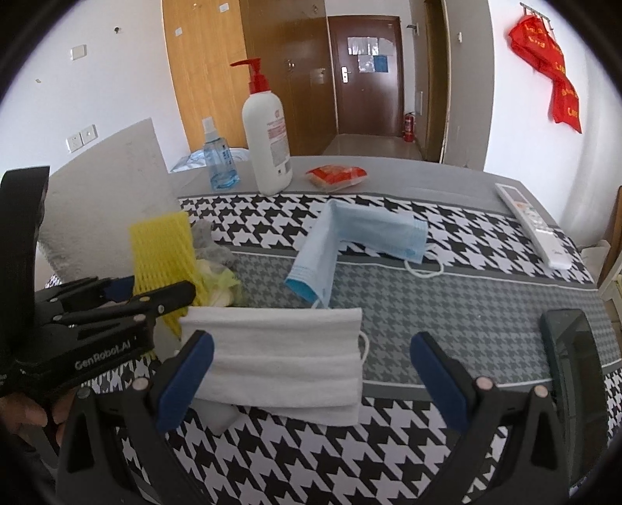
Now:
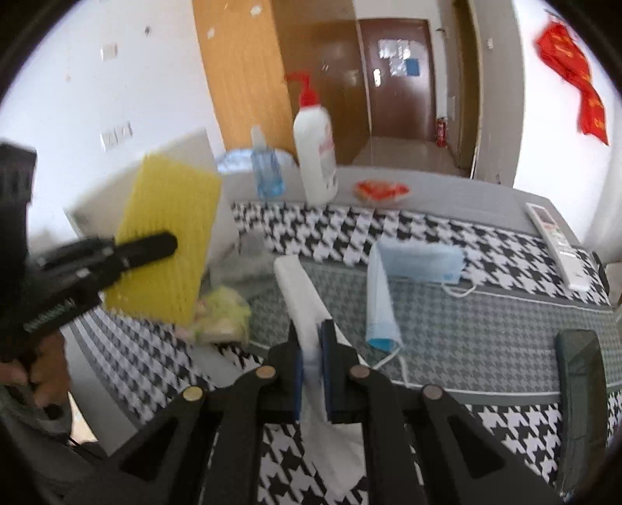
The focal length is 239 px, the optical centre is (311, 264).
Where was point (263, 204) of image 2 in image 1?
[216, 197]
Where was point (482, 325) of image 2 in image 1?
[453, 309]
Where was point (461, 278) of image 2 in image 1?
[425, 258]
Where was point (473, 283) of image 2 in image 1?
[440, 264]
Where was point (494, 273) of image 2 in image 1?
[463, 253]
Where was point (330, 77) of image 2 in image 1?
[296, 75]
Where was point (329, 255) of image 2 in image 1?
[278, 242]
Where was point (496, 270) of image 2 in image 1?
[465, 250]
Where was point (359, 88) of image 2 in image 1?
[326, 86]
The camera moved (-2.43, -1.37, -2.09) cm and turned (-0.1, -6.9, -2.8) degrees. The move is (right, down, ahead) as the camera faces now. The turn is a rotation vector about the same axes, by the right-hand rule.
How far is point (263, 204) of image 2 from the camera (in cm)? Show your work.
Same point in image 1: (216, 197)
Lens distortion: too large to triangulate
Depth: about 39.1 cm
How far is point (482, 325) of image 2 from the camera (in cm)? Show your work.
Same point in image 1: (453, 309)
Lens distortion: too large to triangulate
Depth: about 16.8 cm
